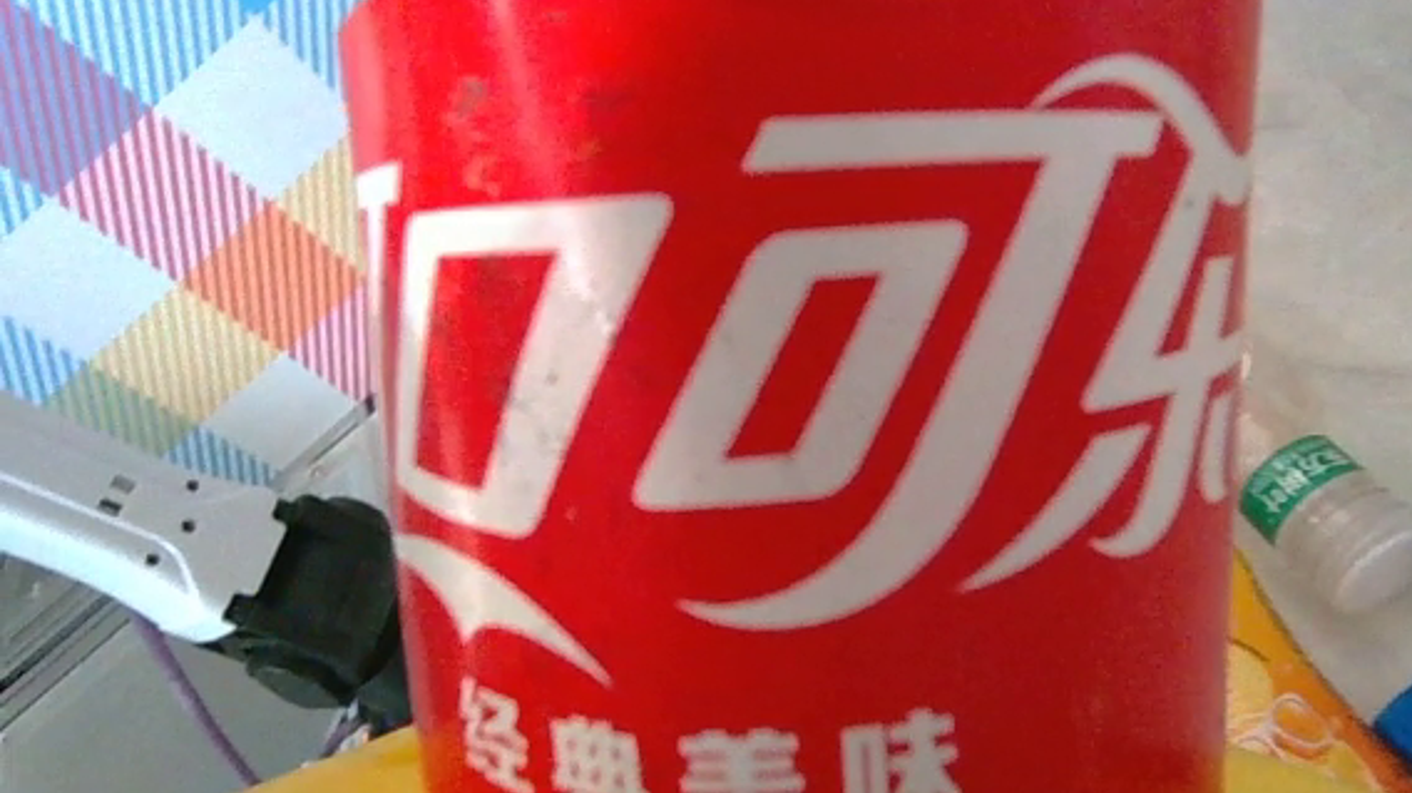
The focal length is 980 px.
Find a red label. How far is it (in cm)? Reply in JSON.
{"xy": [821, 418], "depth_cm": 4.7}
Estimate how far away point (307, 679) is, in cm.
44.4
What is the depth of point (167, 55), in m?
0.59
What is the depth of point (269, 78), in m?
0.62
